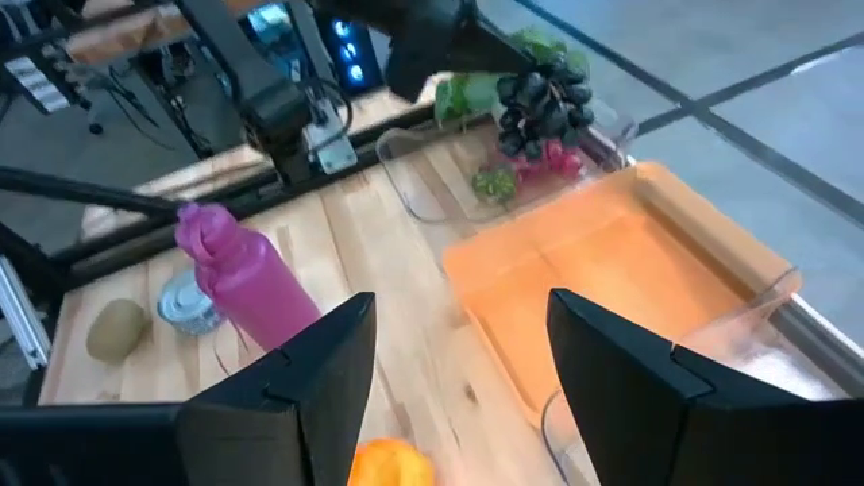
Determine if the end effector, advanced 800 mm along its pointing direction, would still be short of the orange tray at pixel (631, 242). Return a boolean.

false

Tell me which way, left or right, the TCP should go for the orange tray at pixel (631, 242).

right

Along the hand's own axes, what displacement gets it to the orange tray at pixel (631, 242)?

right by 211 mm, down by 116 mm and forward by 352 mm

